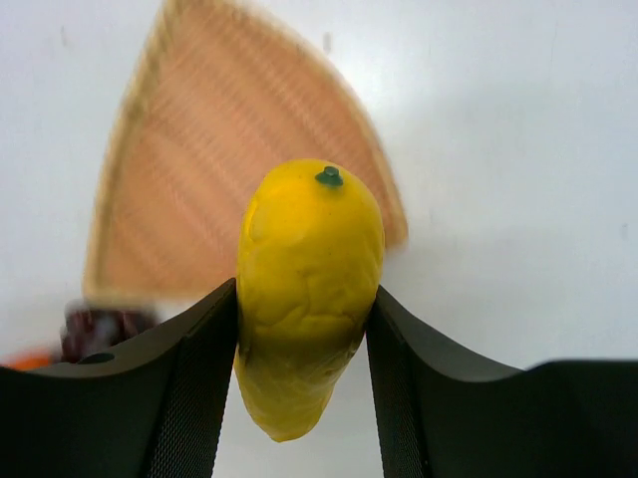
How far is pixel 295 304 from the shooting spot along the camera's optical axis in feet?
0.35

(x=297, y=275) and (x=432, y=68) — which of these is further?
(x=432, y=68)

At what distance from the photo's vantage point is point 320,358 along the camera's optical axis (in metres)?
0.12

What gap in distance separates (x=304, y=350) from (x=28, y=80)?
1.103ft

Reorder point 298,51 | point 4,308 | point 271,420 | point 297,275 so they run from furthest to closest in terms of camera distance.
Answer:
1. point 4,308
2. point 298,51
3. point 271,420
4. point 297,275

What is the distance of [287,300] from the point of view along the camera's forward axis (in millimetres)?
107

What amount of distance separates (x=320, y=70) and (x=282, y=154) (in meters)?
0.07

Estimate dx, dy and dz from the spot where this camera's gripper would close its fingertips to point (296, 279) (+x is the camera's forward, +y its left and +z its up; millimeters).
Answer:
(-46, 0, 7)

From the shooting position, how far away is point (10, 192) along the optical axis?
321 millimetres

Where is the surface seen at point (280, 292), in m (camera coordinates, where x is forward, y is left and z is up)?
(0.106, 0.010, -0.013)

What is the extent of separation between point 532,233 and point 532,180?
4.0cm

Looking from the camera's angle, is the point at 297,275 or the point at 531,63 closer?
the point at 297,275

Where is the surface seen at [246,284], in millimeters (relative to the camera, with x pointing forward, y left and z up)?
(112, 21, -11)

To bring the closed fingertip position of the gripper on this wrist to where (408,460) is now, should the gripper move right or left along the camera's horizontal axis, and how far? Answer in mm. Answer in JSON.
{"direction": "right", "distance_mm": 25}

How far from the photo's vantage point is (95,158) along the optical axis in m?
0.31

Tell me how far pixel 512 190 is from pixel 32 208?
38.8 centimetres

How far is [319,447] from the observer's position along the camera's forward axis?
340 millimetres

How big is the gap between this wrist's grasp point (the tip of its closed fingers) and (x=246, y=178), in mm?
170

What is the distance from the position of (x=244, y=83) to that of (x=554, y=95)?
225 mm

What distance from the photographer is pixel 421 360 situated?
0.07 meters

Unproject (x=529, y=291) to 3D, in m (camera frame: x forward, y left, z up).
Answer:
(0.305, -0.166, -0.036)

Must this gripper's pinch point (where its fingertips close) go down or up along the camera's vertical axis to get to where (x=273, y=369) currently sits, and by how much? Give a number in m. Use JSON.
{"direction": "down", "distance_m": 0.024}

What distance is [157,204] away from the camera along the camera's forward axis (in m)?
0.29

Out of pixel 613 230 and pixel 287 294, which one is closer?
pixel 287 294

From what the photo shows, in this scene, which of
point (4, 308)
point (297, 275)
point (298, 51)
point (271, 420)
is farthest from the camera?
point (4, 308)

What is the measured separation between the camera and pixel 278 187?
4.15 inches

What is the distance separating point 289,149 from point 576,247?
9.13 inches
